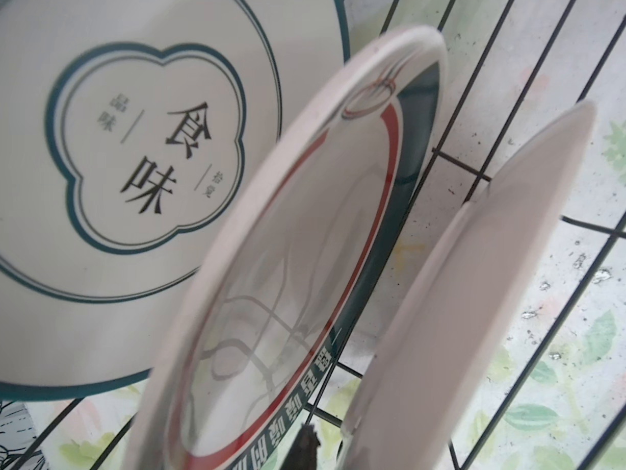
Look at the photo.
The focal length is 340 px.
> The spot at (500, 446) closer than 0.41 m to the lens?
yes
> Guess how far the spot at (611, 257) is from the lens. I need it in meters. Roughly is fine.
It's 0.19 m away.
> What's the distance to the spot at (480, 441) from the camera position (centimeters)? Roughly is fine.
It's roughly 22 cm from the lens.
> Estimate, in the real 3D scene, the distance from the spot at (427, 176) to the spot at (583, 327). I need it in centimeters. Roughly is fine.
Somewhere around 14 cm.
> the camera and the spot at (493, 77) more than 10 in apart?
no
